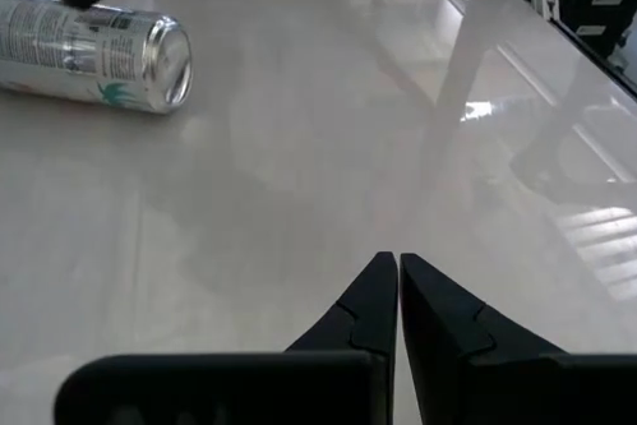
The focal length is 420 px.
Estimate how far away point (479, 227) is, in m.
0.238
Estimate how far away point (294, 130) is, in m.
0.270
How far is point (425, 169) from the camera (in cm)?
26.4
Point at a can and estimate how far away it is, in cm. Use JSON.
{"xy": [61, 44], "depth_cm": 22.4}
